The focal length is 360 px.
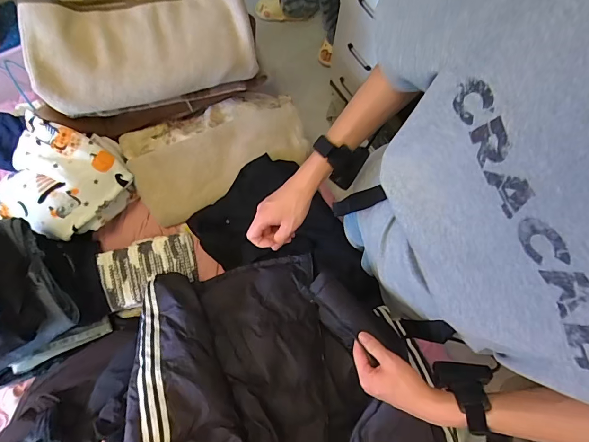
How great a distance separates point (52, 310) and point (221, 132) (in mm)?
606

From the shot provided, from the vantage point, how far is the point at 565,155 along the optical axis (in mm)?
248

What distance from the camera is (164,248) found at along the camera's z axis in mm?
993

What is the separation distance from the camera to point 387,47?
1.379 feet

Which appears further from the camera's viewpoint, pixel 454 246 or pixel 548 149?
pixel 454 246

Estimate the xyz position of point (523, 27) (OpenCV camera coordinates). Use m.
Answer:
(0.167, -0.142, 0.263)

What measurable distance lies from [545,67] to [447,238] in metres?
0.18

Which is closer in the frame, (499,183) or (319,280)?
(499,183)

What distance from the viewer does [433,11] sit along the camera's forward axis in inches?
13.97

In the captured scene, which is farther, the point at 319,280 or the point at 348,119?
the point at 319,280

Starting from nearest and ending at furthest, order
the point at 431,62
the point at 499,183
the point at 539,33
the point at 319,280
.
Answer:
1. the point at 539,33
2. the point at 499,183
3. the point at 431,62
4. the point at 319,280

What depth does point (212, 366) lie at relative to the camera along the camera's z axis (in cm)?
77.7

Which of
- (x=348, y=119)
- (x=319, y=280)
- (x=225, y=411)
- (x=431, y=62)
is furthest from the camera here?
(x=225, y=411)

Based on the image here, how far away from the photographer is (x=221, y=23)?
2.871 feet

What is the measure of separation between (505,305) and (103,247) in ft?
3.43

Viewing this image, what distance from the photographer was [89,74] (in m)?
0.81

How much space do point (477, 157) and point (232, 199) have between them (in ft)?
2.45

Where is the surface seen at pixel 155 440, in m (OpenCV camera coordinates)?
(-0.261, 0.413, 0.675)

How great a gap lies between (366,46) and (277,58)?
0.64m

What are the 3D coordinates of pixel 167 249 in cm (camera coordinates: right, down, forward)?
(-35.6, 8.0, 99.6)

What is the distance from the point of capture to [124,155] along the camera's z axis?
1004mm

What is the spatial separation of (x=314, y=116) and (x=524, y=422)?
1.42m

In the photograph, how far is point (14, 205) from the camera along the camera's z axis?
891 mm
